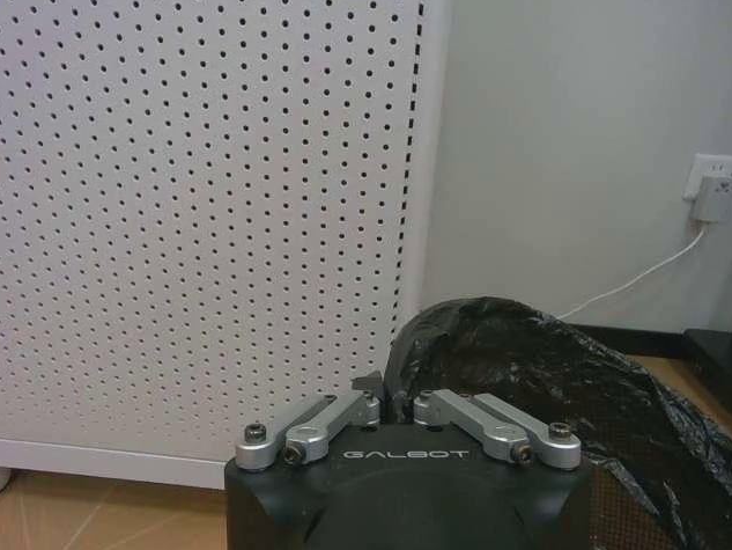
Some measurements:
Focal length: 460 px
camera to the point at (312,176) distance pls Roughly 0.386m.
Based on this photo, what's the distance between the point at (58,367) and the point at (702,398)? approx 1.042m
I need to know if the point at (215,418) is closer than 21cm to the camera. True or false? False.
